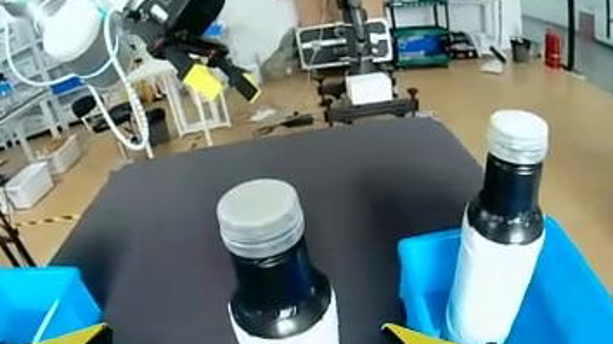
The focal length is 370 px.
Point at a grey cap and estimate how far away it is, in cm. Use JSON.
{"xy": [260, 218], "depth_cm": 16.3}
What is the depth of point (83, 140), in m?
3.552
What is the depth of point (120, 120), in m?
2.501
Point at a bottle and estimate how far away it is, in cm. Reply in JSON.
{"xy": [284, 301], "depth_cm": 18.4}
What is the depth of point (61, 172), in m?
2.913
